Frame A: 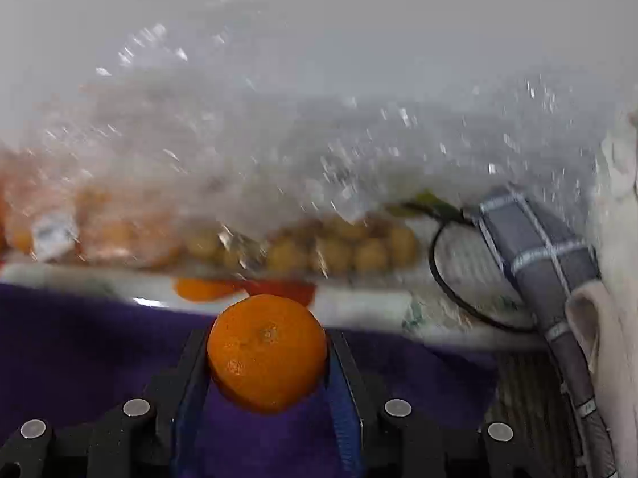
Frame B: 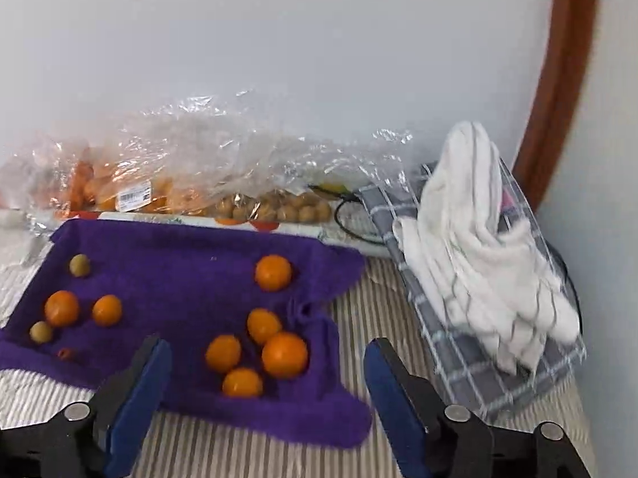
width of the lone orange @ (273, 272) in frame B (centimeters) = 4.2
